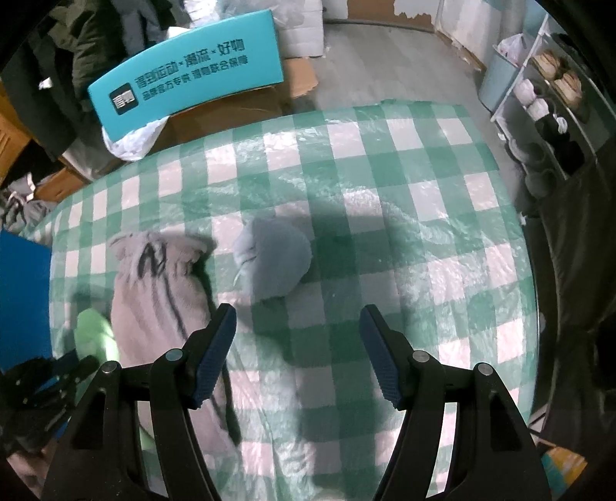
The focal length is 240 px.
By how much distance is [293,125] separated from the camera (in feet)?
0.668

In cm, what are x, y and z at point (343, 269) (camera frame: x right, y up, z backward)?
(3.7, -1.6, -18.9)

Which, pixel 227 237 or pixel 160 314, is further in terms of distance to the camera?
pixel 227 237

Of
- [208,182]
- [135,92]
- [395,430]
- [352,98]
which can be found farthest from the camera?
[352,98]

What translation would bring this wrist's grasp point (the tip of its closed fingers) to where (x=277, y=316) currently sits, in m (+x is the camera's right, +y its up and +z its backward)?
(-0.018, -0.018, -0.059)

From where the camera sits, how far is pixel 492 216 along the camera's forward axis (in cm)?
16.4

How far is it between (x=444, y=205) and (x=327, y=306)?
13.7cm

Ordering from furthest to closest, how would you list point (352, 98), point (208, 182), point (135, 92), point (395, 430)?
point (352, 98) > point (135, 92) > point (208, 182) > point (395, 430)

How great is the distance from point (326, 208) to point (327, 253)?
0.038m

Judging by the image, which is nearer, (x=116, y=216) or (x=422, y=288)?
(x=422, y=288)

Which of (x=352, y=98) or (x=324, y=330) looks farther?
(x=352, y=98)

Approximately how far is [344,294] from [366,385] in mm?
78

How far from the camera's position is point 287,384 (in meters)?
0.172

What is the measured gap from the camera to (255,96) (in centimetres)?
35.3

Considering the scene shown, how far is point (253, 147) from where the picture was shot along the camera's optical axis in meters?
0.207

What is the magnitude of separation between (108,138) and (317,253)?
1.560 ft

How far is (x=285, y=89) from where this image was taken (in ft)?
1.322

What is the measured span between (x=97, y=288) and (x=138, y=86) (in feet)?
1.053

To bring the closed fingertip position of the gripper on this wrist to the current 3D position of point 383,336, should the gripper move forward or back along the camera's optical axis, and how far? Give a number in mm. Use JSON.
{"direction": "back", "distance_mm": 43}

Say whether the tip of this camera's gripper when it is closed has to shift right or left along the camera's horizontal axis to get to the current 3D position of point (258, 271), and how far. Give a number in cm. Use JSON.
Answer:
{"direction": "left", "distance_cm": 2.8}

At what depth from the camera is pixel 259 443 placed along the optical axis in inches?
5.99

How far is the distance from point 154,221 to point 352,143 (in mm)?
211

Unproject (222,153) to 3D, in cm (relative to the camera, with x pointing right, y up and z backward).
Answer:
(-7.3, 9.3, -21.0)

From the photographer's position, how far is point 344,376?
0.168m

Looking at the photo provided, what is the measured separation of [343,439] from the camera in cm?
14.9

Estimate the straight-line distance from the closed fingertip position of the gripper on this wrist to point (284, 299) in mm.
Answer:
63

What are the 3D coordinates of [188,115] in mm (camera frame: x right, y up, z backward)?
(-196, 239, -343)
